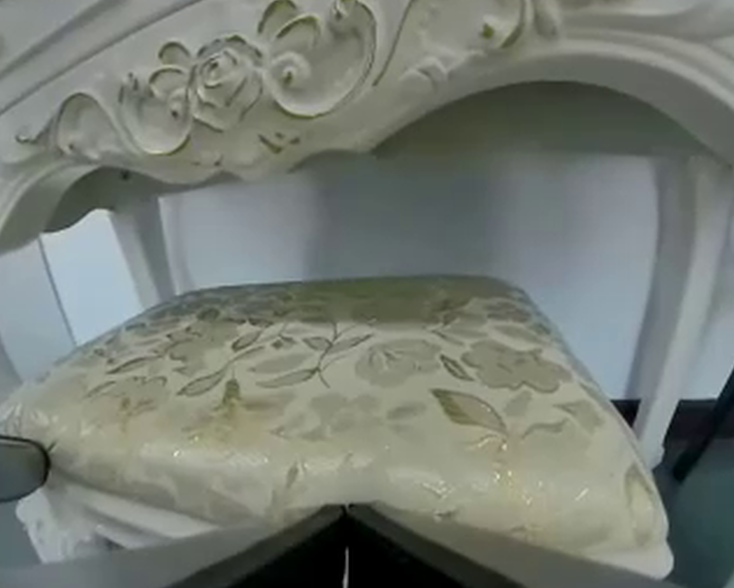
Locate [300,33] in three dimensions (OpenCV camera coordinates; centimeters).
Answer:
(-2.6, -10.9, 12.7)

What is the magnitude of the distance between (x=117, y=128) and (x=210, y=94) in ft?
0.212

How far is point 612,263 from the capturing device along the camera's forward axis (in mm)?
577

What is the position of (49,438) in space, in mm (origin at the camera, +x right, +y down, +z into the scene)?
(-153, 68, 122)

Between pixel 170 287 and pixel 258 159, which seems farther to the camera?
pixel 170 287

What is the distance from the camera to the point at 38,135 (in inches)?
6.23

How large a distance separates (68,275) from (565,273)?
4.073 feet

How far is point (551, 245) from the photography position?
0.587 m

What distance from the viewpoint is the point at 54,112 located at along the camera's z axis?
15.3 cm

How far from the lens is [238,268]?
0.705m

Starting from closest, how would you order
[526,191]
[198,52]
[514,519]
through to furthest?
1. [514,519]
2. [198,52]
3. [526,191]

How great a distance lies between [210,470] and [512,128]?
24.23 inches

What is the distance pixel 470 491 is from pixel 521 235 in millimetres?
571

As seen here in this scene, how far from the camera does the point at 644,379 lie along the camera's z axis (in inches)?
22.05

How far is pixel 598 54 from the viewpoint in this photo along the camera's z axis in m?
0.107

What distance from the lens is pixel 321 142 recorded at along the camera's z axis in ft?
0.478

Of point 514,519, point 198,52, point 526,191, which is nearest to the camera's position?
point 514,519

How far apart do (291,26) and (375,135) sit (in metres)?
0.059

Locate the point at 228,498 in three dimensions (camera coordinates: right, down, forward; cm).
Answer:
(-5.0, 7.5, 11.0)

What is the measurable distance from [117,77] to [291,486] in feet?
0.706

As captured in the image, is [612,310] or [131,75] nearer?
[131,75]

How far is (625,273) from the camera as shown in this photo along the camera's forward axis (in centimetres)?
57.7

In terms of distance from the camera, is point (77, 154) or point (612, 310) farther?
point (612, 310)
